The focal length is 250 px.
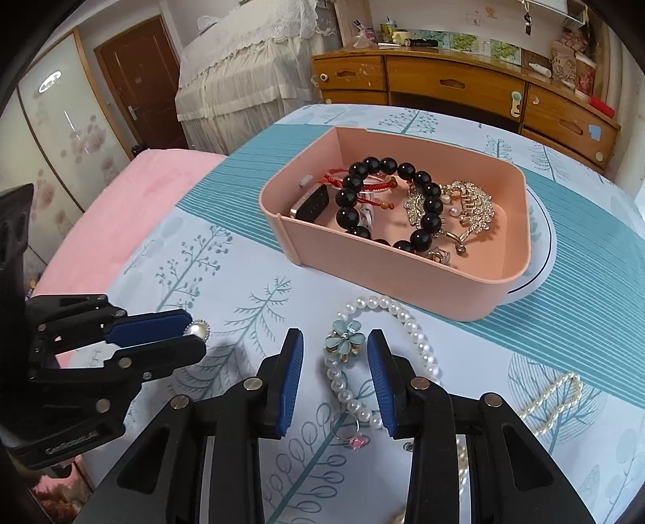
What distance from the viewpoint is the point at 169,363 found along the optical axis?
10.3 cm

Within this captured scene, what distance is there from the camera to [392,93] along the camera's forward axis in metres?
0.724

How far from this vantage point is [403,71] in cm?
61.6

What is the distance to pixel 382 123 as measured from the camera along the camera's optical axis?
306mm

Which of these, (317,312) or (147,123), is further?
(147,123)

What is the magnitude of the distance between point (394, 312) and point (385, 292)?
1.4 centimetres

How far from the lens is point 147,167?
2.947ft

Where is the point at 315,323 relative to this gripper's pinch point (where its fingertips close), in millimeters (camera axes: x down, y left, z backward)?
(-8, 13, -25)

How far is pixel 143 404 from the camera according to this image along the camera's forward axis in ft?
0.445

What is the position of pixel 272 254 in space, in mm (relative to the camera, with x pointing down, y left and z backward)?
(-19, 49, -195)

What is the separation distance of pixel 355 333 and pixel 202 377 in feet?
0.362

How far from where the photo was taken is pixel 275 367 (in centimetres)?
9.0

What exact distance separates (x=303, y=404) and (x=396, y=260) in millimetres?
94

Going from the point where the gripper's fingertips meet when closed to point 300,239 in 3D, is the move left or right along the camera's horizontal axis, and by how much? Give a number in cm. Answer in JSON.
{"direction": "left", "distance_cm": 2.1}

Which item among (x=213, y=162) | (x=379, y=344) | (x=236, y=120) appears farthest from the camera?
(x=236, y=120)

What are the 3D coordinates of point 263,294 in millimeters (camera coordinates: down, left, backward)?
(12, 50, -174)

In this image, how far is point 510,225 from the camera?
0.489 feet

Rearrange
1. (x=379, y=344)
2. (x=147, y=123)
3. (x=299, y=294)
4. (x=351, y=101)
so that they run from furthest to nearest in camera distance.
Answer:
(x=147, y=123) > (x=351, y=101) > (x=299, y=294) > (x=379, y=344)

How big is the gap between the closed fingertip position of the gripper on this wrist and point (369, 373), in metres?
0.026

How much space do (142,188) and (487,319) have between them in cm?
114.3

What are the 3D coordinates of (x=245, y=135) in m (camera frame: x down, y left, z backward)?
(-0.861, 0.529, -1.246)

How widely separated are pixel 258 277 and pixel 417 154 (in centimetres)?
17.0

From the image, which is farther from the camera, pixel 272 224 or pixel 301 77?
pixel 301 77

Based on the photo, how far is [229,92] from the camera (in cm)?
102.0

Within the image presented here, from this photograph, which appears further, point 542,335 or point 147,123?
point 147,123

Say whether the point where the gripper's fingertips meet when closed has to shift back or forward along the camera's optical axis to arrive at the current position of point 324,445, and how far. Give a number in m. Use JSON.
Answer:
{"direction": "back", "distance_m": 0.018}

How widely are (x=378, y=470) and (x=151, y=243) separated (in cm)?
33.3
